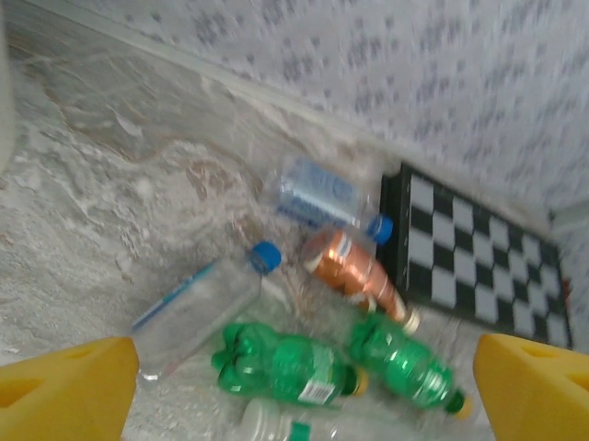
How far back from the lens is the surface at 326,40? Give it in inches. 16.9
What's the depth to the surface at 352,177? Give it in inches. 19.6
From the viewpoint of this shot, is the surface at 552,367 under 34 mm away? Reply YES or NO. NO
